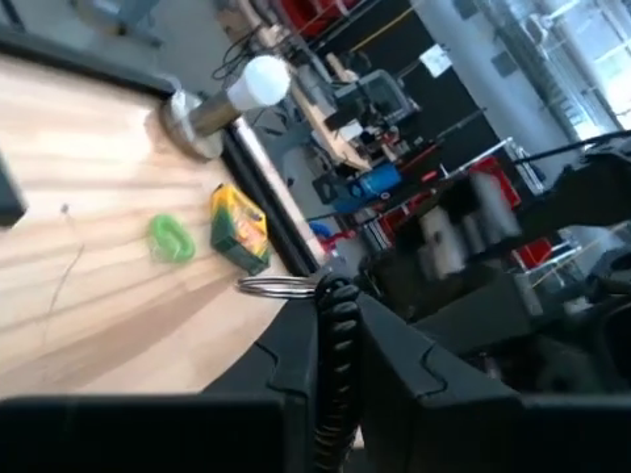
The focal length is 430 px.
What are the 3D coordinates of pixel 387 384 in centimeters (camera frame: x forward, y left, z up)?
(6.9, -1.2, -2.4)

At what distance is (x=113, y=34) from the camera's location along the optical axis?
2.34 m

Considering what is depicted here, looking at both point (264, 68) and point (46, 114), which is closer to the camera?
point (46, 114)

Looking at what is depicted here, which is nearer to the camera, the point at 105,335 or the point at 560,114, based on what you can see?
the point at 105,335

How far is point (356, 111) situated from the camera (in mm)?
1838

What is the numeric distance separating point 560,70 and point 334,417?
4.86 m

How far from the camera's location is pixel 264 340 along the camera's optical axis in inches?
3.04

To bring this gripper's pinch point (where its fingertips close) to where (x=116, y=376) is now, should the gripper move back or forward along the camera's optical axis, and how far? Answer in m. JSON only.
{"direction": "forward", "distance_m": 0.171}

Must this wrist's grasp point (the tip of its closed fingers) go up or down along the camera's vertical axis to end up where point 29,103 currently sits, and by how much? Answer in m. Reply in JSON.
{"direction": "up", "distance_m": 0.132}

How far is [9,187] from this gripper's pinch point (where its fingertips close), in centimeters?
10.6

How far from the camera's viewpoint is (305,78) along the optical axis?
6.293ft

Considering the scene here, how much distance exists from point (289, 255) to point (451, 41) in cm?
445.6

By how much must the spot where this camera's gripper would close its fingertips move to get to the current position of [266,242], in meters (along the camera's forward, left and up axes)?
(0.414, 0.066, 0.013)

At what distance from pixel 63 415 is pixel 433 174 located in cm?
432.2

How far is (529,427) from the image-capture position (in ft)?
0.12

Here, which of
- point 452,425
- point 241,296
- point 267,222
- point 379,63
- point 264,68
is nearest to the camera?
point 452,425

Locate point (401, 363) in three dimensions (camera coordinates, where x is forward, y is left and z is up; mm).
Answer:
(68, -14, -20)

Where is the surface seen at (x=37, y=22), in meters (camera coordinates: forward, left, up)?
(1.812, 1.230, 0.946)

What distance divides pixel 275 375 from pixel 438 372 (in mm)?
25

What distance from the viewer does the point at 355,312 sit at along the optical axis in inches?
3.64

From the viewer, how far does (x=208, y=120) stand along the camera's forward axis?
1.742 ft

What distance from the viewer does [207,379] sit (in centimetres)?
35.2

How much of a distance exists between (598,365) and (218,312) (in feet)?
1.07

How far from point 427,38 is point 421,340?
4.91 m

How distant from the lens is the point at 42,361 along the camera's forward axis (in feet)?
0.80

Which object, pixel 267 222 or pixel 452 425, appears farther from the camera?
pixel 267 222

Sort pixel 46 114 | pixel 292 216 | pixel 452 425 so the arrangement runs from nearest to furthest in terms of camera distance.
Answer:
1. pixel 452 425
2. pixel 46 114
3. pixel 292 216
